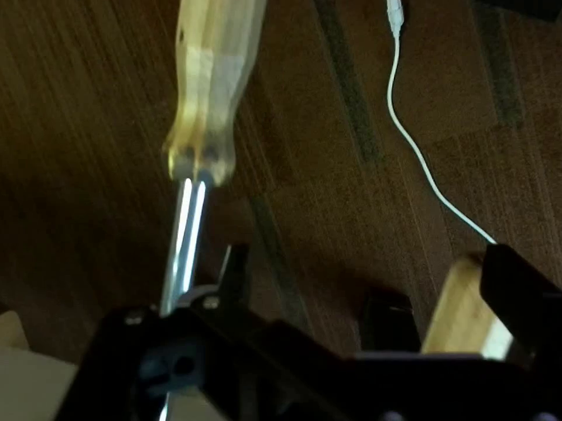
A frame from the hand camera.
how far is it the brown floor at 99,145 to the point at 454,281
About 43.0 inches.
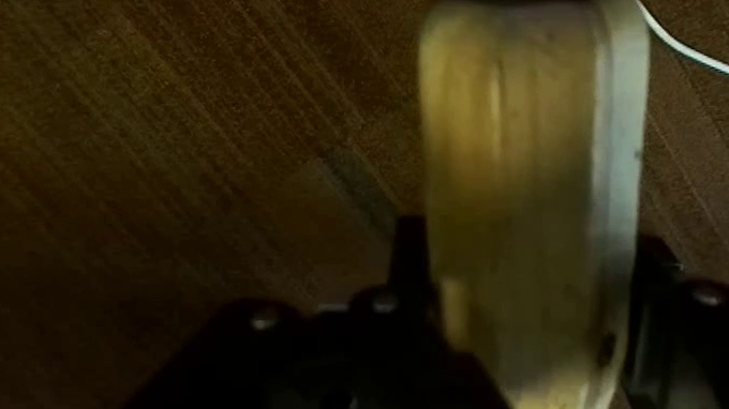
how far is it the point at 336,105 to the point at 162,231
About 12.2 inches.
